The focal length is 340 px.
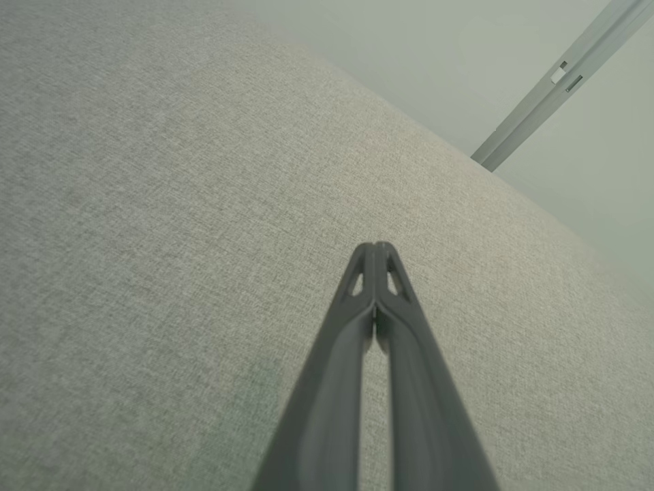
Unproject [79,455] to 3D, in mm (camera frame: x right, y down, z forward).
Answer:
(-80, 68, 113)

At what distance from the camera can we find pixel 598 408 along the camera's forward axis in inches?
8.22

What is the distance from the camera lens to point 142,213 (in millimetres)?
164

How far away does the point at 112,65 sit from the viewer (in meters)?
0.22

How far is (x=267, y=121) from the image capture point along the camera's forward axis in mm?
242

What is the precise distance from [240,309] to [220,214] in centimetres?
5.4

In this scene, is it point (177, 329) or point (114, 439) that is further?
point (177, 329)

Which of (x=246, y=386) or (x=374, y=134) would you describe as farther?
(x=374, y=134)

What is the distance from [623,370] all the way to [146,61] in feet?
1.43

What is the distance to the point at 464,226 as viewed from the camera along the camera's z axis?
271mm

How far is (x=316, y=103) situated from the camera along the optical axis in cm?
29.0

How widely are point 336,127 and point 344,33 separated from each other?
45.8 cm

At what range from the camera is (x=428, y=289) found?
209 millimetres

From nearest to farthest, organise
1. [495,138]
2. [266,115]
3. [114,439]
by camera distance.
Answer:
[114,439] → [266,115] → [495,138]

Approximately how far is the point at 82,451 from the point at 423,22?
70.3 cm

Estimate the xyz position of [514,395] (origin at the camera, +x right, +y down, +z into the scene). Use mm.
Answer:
(112, 91, 189)

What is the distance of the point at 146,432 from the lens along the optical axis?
12.3cm

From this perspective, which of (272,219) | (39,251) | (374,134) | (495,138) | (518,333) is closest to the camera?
(39,251)

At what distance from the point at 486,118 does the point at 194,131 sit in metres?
0.62

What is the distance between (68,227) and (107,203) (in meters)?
0.02

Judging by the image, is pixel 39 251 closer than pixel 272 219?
Yes

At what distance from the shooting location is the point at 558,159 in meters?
0.65

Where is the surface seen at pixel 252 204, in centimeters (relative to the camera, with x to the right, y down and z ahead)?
(-4.2, -2.4, 19.3)
